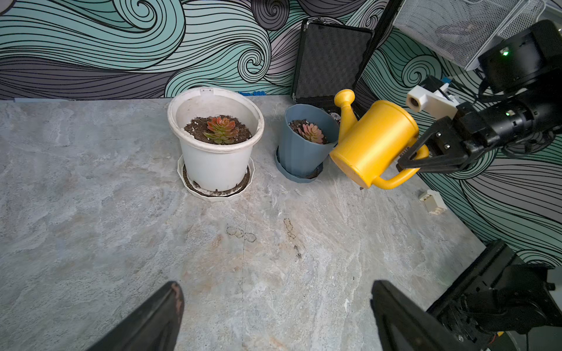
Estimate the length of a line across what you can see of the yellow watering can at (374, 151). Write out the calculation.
Actual size ≈ 13.8 cm
Endpoints: (372, 184), (379, 100)
Size in the image = sqrt((379 - 372)^2 + (184 - 100)^2) = 84 px
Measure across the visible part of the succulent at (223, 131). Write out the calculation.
Actual size ≈ 5.7 cm
Endpoints: (207, 124), (235, 136)
Size in the image = sqrt((235 - 207)^2 + (136 - 124)^2) = 30 px
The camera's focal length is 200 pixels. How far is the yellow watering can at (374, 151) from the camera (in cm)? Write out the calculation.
Distance from the camera = focal length * actual size / size in the image = 200 * 13.8 / 84 = 32.9 cm
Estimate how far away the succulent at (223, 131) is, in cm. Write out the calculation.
Distance from the camera = focal length * actual size / size in the image = 200 * 5.7 / 30 = 38.0 cm
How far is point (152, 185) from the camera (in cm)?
39.8
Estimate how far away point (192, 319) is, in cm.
29.5
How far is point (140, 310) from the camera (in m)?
0.073
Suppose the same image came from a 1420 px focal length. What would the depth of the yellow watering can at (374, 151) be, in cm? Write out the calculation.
Distance from the camera = focal length * actual size / size in the image = 1420 * 13.8 / 84 = 233.3 cm
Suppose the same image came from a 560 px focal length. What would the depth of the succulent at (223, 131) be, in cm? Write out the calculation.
Distance from the camera = focal length * actual size / size in the image = 560 * 5.7 / 30 = 106.4 cm
